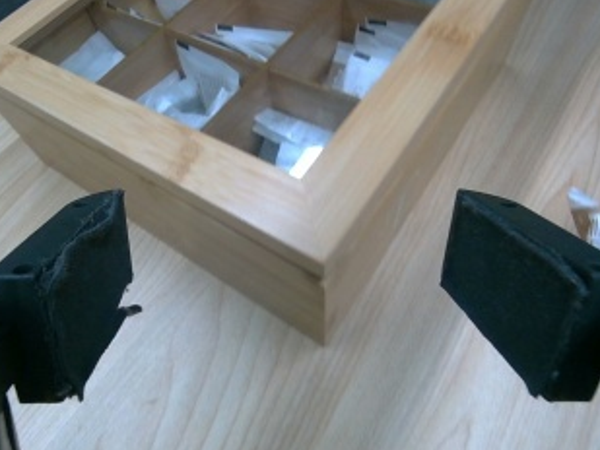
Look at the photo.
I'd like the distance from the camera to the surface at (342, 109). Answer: 7.4 inches
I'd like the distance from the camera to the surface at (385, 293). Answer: 8.6 inches
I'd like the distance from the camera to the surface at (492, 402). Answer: 7.5 inches
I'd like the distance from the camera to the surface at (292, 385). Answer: 7.7 inches
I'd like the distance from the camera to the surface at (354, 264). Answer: 6.6 inches
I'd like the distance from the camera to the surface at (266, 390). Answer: 7.7 inches
